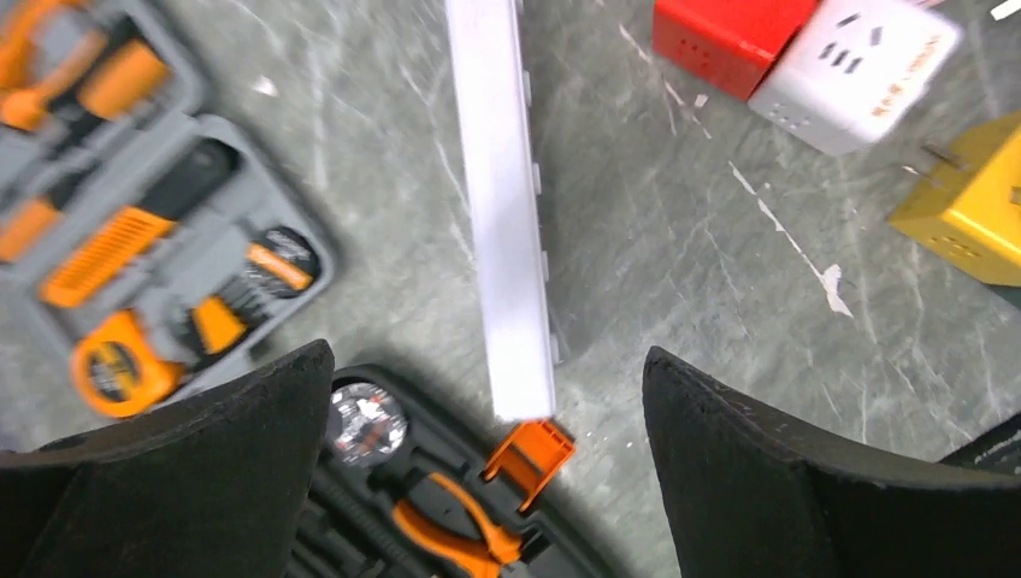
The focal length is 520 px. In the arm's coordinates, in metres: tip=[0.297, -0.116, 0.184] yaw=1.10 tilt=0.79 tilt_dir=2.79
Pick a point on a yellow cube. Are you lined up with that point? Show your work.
Yellow cube: pixel (958, 216)
Going straight down, the gripper lands at: (520, 308)
Gap right in the image ≈ 0.196 m
Gap up in the image ≈ 0.044 m
Image right, in the arm's axes = (cos(yaw), sin(yaw)) = (cos(1.10), sin(1.10)) = (0.454, 0.891)
Image up, in the arm's axes = (-sin(yaw), cos(yaw)) = (-0.891, 0.454)
Move = gap right * image right + gap up * image up = 0.196 * (0.454, 0.891) + 0.044 * (-0.891, 0.454) = (0.050, 0.195) m
New position = tip + move = (0.297, -0.116) + (0.050, 0.195) = (0.347, 0.079) m
Distance to move = sqrt(0.050^2 + 0.195^2) = 0.201 m
Lined up (within 0.02 m)? 0.201 >= 0.02, so no
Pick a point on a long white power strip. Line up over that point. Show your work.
Long white power strip: pixel (501, 174)
Going straight down, the gripper lands at: (520, 308)
Gap right in the image ≈ -0.009 m
Gap up in the image ≈ 0.062 m
Image right, in the arm's axes = (cos(yaw), sin(yaw)) = (cos(1.10), sin(1.10)) = (0.454, 0.891)
Image up, in the arm's axes = (-sin(yaw), cos(yaw)) = (-0.891, 0.454)
Move = gap right * image right + gap up * image up = -0.009 * (0.454, 0.891) + 0.062 * (-0.891, 0.454) = (-0.059, 0.020) m
New position = tip + move = (0.297, -0.116) + (-0.059, 0.020) = (0.238, -0.096) m
Distance to move = sqrt((-0.059)^2 + 0.020^2) = 0.062 m
Already lined up (within 0.02 m)? 0.062 >= 0.02, so no
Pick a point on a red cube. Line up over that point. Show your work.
Red cube: pixel (725, 36)
Going straight down, the gripper lands at: (520, 308)
Gap right in the image ≈ 0.089 m
Gap up in the image ≈ 0.121 m
Image right, in the arm's axes = (cos(yaw), sin(yaw)) = (cos(1.10), sin(1.10)) = (0.454, 0.891)
Image up, in the arm's axes = (-sin(yaw), cos(yaw)) = (-0.891, 0.454)
Move = gap right * image right + gap up * image up = 0.089 * (0.454, 0.891) + 0.121 * (-0.891, 0.454) = (-0.067, 0.134) m
New position = tip + move = (0.297, -0.116) + (-0.067, 0.134) = (0.230, 0.018) m
Distance to move = sqrt((-0.067)^2 + 0.134^2) = 0.150 m
Already lined up (within 0.02 m)? 0.150 >= 0.02, so no
